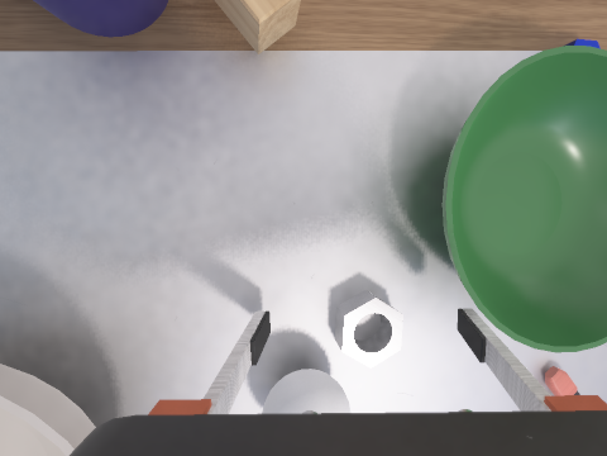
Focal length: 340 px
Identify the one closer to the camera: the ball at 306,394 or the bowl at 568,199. Should be the ball.
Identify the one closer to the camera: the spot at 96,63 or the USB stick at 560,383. Should be the spot at 96,63.
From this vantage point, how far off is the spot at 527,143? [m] Roughly 0.192 meters from the viewpoint.
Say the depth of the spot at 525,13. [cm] That's 19.2 centimeters.
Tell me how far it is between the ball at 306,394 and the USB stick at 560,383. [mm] roughly 170 millimeters
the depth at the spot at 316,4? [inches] Roughly 6.9 inches from the viewpoint.
